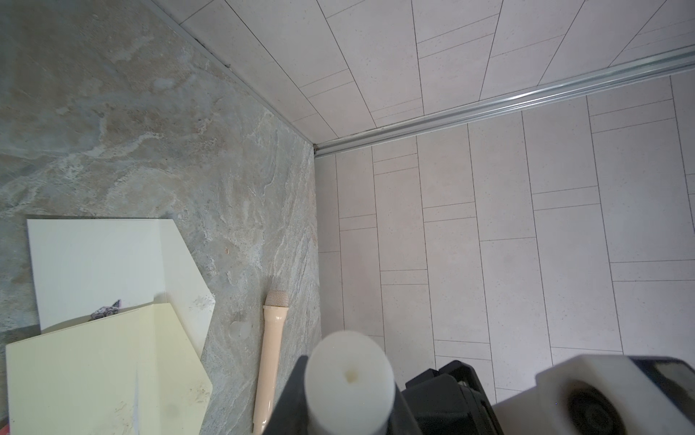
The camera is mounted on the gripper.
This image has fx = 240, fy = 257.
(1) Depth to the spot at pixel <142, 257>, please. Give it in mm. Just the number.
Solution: 291
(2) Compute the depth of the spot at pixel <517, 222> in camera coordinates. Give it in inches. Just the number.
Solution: 23.5
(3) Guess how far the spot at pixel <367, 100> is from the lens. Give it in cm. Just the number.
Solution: 59.8
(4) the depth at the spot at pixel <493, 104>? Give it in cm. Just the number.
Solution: 61.1
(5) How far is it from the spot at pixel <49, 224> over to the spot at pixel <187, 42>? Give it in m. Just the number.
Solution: 0.310
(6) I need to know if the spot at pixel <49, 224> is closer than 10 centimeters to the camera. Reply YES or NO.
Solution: NO
